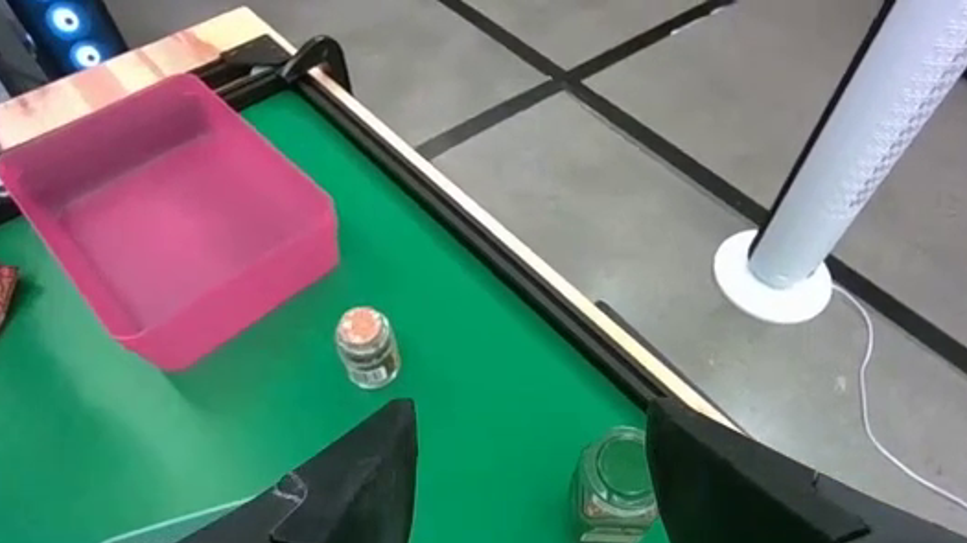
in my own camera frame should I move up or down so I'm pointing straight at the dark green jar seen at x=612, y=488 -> down
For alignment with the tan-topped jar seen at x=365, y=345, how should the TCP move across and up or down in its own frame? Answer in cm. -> left by 9.5 cm; down by 9.9 cm
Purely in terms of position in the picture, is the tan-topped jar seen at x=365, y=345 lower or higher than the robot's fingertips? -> higher
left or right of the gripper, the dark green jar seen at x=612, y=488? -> right
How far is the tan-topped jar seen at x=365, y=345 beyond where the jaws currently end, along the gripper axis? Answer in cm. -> approx. 28.8 cm
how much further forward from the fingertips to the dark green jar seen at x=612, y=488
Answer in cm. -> approx. 16.4 cm
